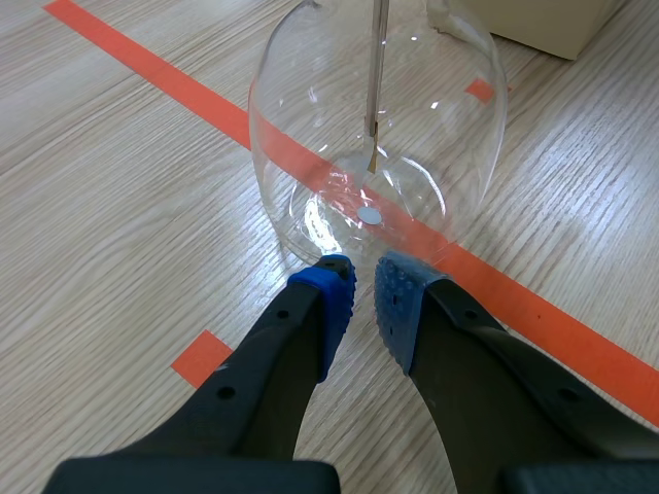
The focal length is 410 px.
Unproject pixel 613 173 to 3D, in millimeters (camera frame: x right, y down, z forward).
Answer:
(140, -41, 200)

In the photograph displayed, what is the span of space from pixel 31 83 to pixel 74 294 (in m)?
0.174

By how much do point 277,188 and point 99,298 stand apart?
0.100 meters

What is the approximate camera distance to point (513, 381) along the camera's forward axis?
0.083 m

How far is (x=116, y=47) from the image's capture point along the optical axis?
0.279 metres

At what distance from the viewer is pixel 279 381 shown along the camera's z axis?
8.9 cm

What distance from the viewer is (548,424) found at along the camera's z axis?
7.3 cm

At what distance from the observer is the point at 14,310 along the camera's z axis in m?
0.177

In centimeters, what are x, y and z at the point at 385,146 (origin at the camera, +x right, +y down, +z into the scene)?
(3.1, -6.5, 24.0)

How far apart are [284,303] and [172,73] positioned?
0.708 ft

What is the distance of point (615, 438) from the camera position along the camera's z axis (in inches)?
2.65

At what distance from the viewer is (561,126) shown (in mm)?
218

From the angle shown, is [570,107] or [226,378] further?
[570,107]

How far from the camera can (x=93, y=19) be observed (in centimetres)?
30.0

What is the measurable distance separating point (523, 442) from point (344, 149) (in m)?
0.189

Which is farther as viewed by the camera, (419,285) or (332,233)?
(332,233)

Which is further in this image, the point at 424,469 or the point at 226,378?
the point at 424,469
